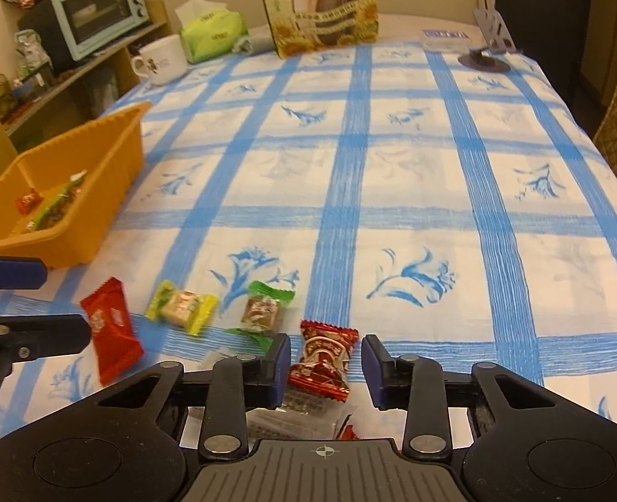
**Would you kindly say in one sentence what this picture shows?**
The picture shows a black gripper positioned around a small, shiny wrapped item on a table with a blue and white cloth.

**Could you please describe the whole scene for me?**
A black gripper reaches over a table covered with a white cloth that has blue stripes and blue floral prints, with a small red wrapped item between its fingers. Other small wrapped items in red, yellow and green lie nearby, and an orange-yellow container holding a few more sits on the left. A white mug, a green package and other items stand toward the far end of the table.

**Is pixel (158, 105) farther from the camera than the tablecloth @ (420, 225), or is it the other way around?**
pixel (158, 105)

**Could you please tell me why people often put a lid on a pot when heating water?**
A lid keeps the heat in, so the water boils sooner.

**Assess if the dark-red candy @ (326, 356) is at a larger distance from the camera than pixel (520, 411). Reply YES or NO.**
YES

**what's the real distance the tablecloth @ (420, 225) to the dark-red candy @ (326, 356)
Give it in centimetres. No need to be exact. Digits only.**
13

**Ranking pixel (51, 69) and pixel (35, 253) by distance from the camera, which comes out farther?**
pixel (51, 69)

